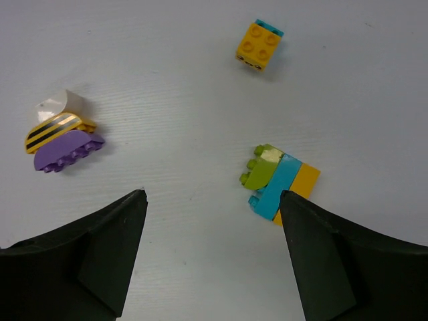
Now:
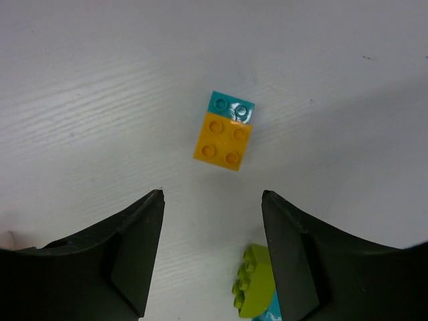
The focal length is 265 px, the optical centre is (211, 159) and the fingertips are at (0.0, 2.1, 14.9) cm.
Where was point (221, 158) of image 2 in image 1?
[255, 53]
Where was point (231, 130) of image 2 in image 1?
[266, 36]
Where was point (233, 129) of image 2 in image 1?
[268, 35]
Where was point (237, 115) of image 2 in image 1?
[272, 31]
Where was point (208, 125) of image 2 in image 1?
[252, 29]
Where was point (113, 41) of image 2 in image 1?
out of view
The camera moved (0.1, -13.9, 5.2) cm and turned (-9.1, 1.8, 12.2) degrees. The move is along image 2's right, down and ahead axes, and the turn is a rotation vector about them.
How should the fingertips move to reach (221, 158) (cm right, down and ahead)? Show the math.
In image 1: (255, 53)
Lens distortion: small
Corrected for the turn = (255, 53) rotated by (9.1, -1.8, -12.2) degrees = (220, -6)
Shift in y = -6 - 158 = -164 px
Pixels from centre = -6 - 159 = -165 px
Depth = (focal length · move down - pixels from centre · move ahead) / shift = (265 · (-13.9) - (-165) · 5.2) / (-164) = (-3683.5 - (-858)) / (-164) = -2825.5 / (-164) = 17.2 cm
Right of the camera = (x - centre x) · depth / focal length = (221 - 211) · 17.2 / 265 = 0.6 cm
Down from the camera = (y - centre y) · depth / focal length = (158 - 159) · 17.2 / 265 = -0.1 cm
Offset = (right, down, depth) - fingertips = (0.6, -0.1, 17.2) - (0.0, 2.1, 14.9) = (0.6, -2.2, 2.3) cm
If I closed now, would that point be between the fingertips? no
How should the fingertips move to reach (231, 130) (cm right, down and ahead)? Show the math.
In image 1: (266, 36)
Lens distortion: small
Corrected for the turn = (266, 36) rotated by (9.1, -1.8, -12.2) degrees = (228, -28)
Shift in y = -28 - 130 = -158 px
Pixels from centre = -28 - 159 = -187 px
Depth = (focal length · move down - pixels from centre · move ahead) / shift = (265 · (-13.9) - (-187) · 5.2) / (-158) = (-3683.5 - (-972.4)) / (-158) = -2711.1 / (-158) = 17.2 cm
Right of the camera = (x - centre x) · depth / focal length = (231 - 211) · 17.2 / 265 = 1.3 cm
Down from the camera = (y - centre y) · depth / focal length = (130 - 159) · 17.2 / 265 = -1.9 cm
Offset = (right, down, depth) - fingertips = (1.3, -1.9, 17.2) - (0.0, 2.1, 14.9) = (1.3, -4.0, 2.3) cm
If I closed now, would that point be between the fingertips? no
